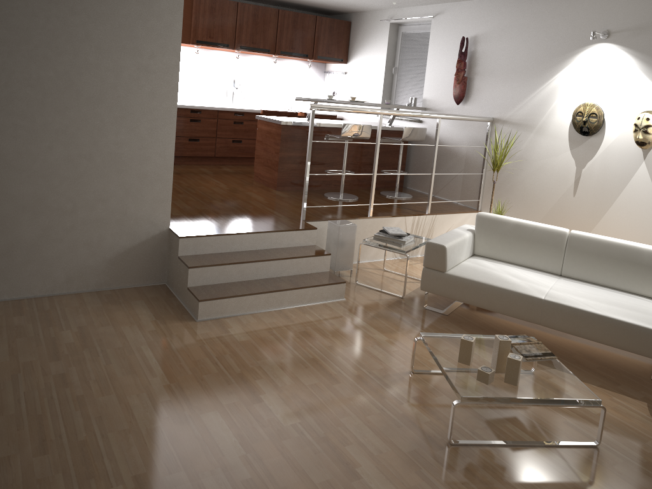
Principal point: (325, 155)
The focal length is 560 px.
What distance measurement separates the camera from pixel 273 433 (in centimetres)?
266

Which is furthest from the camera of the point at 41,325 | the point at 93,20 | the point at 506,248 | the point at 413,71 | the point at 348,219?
the point at 413,71

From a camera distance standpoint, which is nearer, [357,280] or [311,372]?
[311,372]

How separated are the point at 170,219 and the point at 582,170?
3.75m

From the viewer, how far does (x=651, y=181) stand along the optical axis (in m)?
4.67

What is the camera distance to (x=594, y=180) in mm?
5103

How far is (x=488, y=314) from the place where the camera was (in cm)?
442

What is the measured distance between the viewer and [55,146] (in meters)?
3.85

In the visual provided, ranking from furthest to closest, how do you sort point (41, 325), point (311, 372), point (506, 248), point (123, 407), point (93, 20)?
point (506, 248), point (93, 20), point (41, 325), point (311, 372), point (123, 407)

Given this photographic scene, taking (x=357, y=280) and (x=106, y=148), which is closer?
(x=106, y=148)

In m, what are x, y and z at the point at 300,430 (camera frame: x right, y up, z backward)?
(-0.13, -1.33, -2.71)

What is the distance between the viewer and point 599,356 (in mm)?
3836

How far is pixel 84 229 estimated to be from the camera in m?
4.03

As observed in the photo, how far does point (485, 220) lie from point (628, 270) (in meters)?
1.09

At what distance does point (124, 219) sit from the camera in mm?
4174

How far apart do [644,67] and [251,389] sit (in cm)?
408

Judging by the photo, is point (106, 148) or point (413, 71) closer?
point (106, 148)

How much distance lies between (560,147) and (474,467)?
142 inches

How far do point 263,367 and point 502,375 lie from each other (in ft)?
4.38

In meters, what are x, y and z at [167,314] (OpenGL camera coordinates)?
(-1.10, -1.10, -3.86)

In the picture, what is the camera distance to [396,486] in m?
2.38

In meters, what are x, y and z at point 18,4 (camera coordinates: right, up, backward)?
(-1.99, 0.98, -3.61)

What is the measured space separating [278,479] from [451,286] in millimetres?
2134
